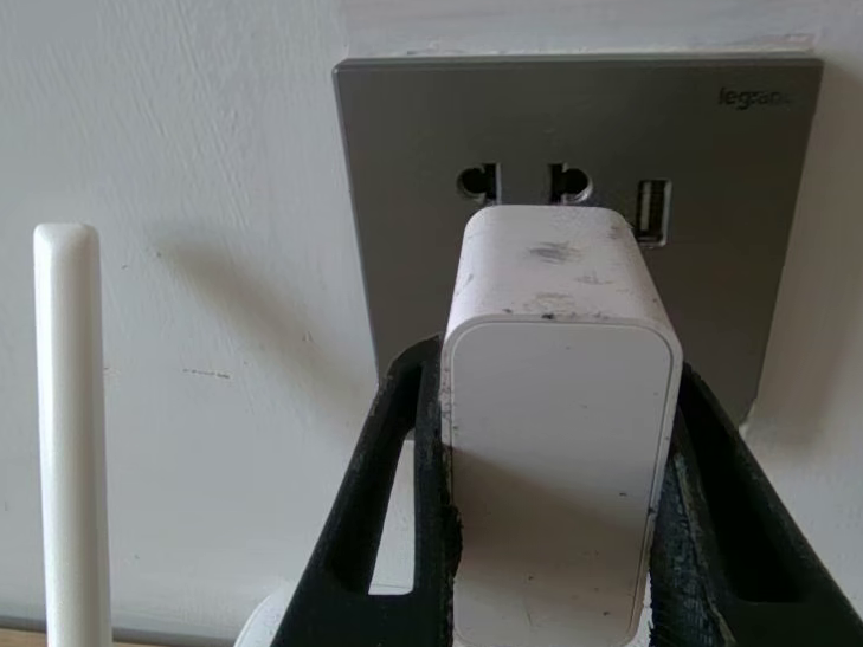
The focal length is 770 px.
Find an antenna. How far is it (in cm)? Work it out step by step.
Position in the image: (65, 243)
Edges: (42, 509), (105, 507)
Span in pixels = sqrt((105 - 42)^2 + (509 - 507)^2) = 63 px
True span ≈ 1.3 cm
Depth = focal length * true span / span in pixels = 770 * 1.3 / 63 = 15.9 cm
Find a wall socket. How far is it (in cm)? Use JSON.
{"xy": [655, 136], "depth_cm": 13.1}
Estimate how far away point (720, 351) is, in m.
0.155
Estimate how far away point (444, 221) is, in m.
0.145
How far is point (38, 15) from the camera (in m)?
0.145
